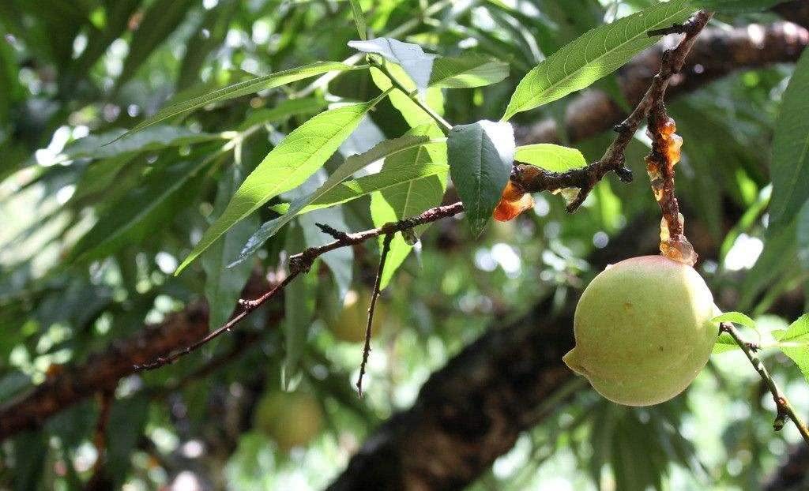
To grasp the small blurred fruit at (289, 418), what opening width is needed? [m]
0.058 m or so.
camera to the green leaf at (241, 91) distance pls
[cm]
Approximately 47.6 cm.
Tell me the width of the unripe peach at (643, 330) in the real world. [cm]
Close to 5.6 cm.
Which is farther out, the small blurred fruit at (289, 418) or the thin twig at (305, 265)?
The small blurred fruit lies farther out.
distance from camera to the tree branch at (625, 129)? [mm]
It's 468 mm away.
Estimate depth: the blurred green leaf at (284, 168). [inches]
19.6 in, roughly.
